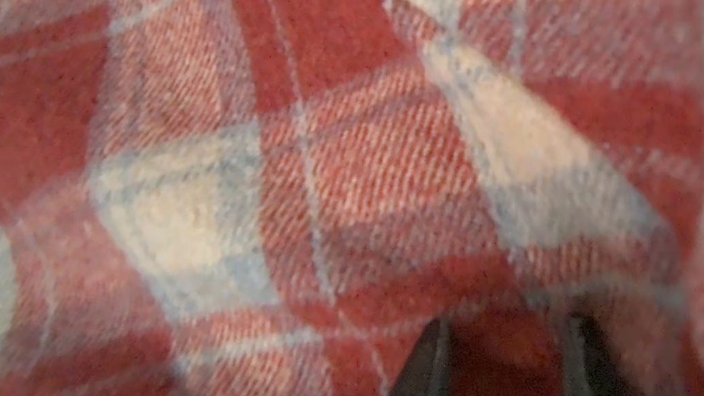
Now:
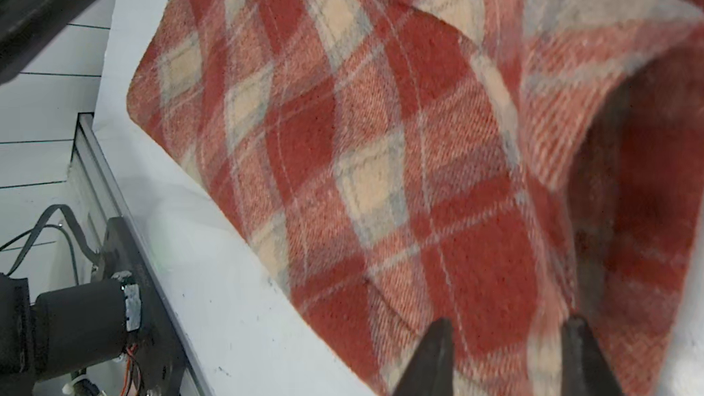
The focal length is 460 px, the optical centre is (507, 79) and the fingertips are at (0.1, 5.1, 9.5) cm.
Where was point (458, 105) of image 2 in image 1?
[378, 111]
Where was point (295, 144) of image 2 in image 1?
[3, 122]
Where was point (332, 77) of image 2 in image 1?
[107, 5]
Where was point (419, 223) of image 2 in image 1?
[311, 314]
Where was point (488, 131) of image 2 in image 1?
[457, 180]
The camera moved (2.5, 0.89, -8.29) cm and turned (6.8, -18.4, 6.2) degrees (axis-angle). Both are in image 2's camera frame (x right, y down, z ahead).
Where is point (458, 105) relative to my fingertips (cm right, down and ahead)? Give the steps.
Same point in image 1: (378, 111)
Lens distortion: small
With the camera's turn undone = (378, 111) rotated by (-6.8, 18.4, -6.2) degrees = (535, 170)
Disparity in x = 535 - 458 = 77 px
Pixels from centre = 535 - 507 = 28 px
Depth = (focal length · move right - pixels from centre · move ahead) / disparity = (460 · 2.5 - 28 · (-8.29)) / 77 = (1150 - (-232.12)) / 77 = 1382.12 / 77 = 17.9 cm
Right of the camera = (x - centre x) · depth / focal length = (458 - 507) · 17.9 / 460 = -1.9 cm
Down from the camera = (y - centre y) · depth / focal length = (105 - 79) · 17.9 / 460 = 1.0 cm
Offset = (right, down, depth) - fingertips = (-1.9, 1.0, 17.9) - (0.1, 5.1, 9.5) = (-2.0, -4.1, 8.4) cm
Between the fingers? no
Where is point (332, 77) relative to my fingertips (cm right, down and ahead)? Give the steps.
Same point in image 1: (107, 5)
Lens distortion: small, but non-square pixels can throw off triangulation
Depth by eye ≈ 24.1 cm
Right of the camera = (x - centre x) · depth / focal length = (332 - 507) · 24.1 / 460 = -9.2 cm
Down from the camera = (y - centre y) · depth / focal length = (77 - 79) · 24.1 / 460 = -0.1 cm
Offset = (right, down, depth) - fingertips = (-9.2, -0.1, 24.1) - (0.1, 5.1, 9.5) = (-9.3, -5.2, 14.6) cm
Between the fingers? no
